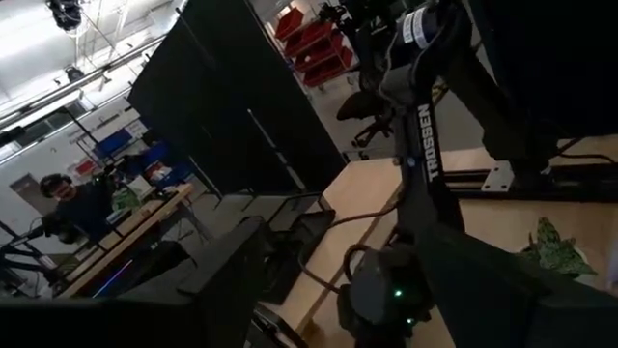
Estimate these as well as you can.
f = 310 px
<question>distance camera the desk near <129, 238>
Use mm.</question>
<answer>2175 millimetres.</answer>
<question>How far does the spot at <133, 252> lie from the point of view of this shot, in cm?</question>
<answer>224.9 centimetres.</answer>
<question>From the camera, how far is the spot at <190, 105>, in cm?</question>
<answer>282.4 centimetres.</answer>
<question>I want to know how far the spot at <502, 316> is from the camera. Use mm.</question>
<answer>66 millimetres.</answer>
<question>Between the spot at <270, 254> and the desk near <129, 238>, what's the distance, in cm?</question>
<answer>203.3 centimetres.</answer>
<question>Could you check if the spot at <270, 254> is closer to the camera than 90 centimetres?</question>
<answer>Yes.</answer>
